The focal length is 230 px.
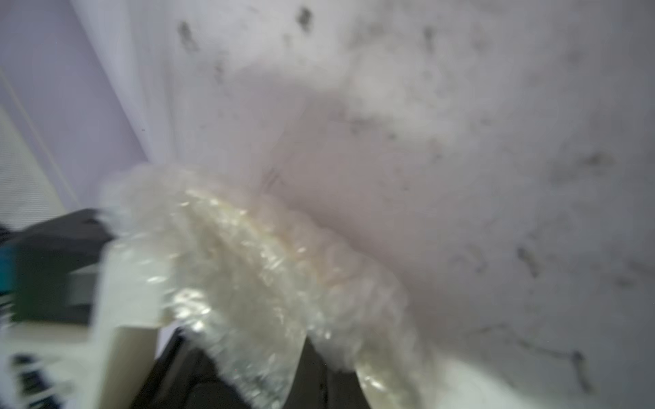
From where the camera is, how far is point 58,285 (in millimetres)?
77

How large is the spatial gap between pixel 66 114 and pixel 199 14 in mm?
500

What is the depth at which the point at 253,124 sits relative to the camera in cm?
11.1

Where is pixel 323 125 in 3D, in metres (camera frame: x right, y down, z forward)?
(0.000, -0.025, 0.081)

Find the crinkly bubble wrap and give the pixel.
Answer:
(247,269)

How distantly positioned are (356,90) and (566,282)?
67mm

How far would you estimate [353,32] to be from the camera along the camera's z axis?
6.2 centimetres

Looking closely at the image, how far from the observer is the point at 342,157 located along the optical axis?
0.081 meters

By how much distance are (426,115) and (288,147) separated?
59 millimetres

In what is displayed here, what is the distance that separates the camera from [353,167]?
8.0 centimetres

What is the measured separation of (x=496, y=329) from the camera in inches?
2.63

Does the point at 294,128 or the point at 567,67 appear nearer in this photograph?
the point at 567,67

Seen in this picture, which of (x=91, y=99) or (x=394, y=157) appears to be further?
(x=91, y=99)

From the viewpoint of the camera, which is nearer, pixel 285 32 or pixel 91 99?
pixel 285 32

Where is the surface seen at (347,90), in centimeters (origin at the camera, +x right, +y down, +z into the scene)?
(0.7, -3.1, 6.9)

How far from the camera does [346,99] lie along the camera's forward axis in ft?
0.233

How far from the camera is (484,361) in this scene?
0.074m

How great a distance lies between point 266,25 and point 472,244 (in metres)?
0.094
